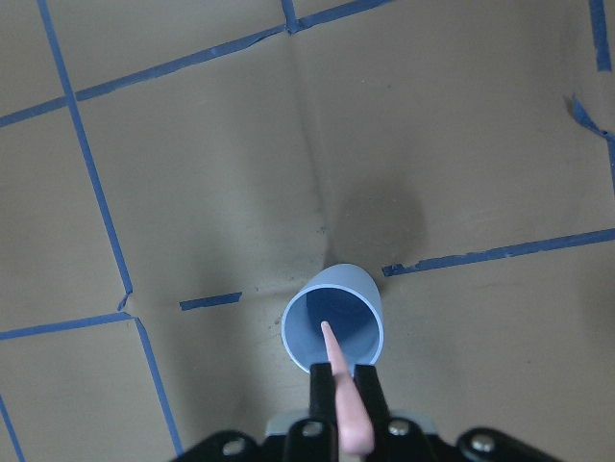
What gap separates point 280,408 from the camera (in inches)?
18.98

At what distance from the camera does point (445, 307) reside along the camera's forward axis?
420 mm

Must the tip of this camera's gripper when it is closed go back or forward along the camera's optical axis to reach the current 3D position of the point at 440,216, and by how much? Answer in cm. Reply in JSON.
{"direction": "forward", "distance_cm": 24.5}

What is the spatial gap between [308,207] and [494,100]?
0.19 m

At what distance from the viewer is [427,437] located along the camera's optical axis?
0.11m

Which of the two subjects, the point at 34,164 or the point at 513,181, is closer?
the point at 513,181

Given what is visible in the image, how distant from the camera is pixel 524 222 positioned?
390mm

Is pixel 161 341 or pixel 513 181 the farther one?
pixel 161 341

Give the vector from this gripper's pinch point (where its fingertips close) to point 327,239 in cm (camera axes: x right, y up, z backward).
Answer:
(0.3, 4.9, -27.2)

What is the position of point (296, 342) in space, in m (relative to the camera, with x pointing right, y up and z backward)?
(-0.014, -0.092, -0.359)

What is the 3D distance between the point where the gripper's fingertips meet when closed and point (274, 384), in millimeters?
340

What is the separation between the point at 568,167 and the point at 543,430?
0.821ft

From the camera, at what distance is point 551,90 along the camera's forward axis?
36.5 cm

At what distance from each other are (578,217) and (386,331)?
0.653 feet

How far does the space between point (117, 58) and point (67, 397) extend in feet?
1.33

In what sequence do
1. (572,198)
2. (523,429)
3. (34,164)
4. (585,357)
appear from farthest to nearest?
(34,164) > (523,429) > (585,357) > (572,198)

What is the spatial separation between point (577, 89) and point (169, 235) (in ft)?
1.31

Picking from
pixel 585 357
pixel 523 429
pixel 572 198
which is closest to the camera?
pixel 572 198

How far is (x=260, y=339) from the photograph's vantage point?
0.47m

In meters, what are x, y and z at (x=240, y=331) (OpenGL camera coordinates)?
(-0.077, -0.110, -0.473)

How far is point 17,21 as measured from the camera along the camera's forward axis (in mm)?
455

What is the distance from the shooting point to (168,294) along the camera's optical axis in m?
0.48

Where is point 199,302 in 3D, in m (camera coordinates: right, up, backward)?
(-0.122, -0.080, -0.477)

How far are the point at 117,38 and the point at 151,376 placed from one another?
1.196ft

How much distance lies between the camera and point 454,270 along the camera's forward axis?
41.2cm

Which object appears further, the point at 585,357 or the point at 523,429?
the point at 523,429

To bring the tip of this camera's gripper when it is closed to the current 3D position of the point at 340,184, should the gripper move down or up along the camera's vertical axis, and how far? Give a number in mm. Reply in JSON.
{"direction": "up", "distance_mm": 101}
